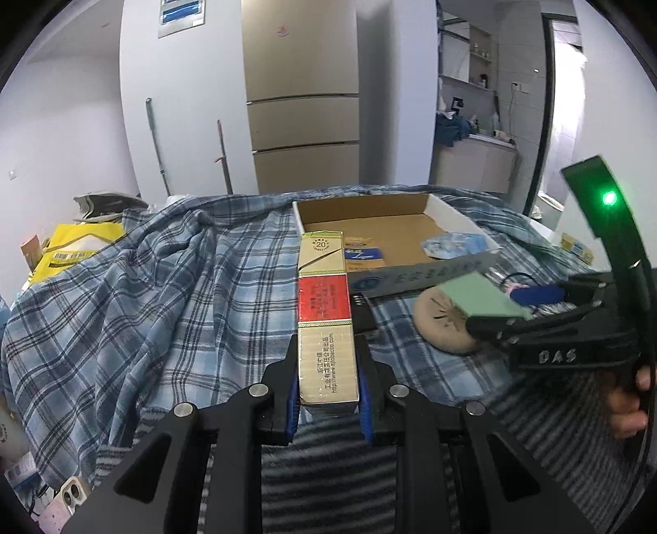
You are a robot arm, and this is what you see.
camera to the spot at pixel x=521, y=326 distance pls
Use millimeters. Maybe 114 millimeters.
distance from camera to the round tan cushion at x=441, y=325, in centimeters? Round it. 21 centimeters.
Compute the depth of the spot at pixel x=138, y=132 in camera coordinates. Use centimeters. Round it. The spot at pixel x=138, y=132 sits about 113 centimeters away.
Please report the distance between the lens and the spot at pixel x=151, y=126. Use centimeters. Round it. 114 centimeters or so.
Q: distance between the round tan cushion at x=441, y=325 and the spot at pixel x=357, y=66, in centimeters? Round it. About 122 centimeters.
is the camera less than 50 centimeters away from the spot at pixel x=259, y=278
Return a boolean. True
